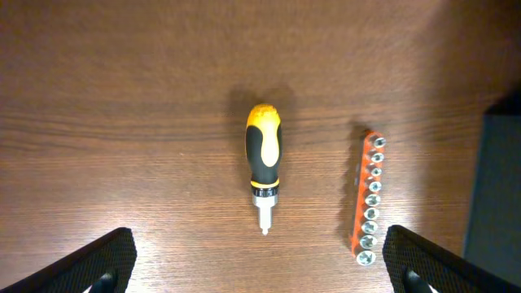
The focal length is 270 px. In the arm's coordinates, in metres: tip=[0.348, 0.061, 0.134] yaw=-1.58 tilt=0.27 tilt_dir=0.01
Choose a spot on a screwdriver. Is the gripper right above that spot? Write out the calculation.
Screwdriver: pixel (263, 125)
Spot straight below the gripper: (260, 162)
Error right in the picture ≈ 0.002 m
Error up in the picture ≈ 0.029 m
Picture right, in the arm's axes = (cos(yaw), sin(yaw)) = (cos(-1.58), sin(-1.58)) = (-0.009, -1.000)
Picture up, in the arm's axes = (-sin(yaw), cos(yaw)) = (1.000, -0.009)
Move = error right × picture right + error up × picture up = 0.002 × (-0.009, -1.000) + 0.029 × (1.000, -0.009) = (0.029, -0.002) m
New position = tip + move = (0.348, 0.061) + (0.029, -0.002) = (0.377, 0.059) m
Length of the move = √(0.029² + (-0.002)²) = 0.029 m
Lined up (within 0.02 m)? 0.029 ≥ 0.02, so no
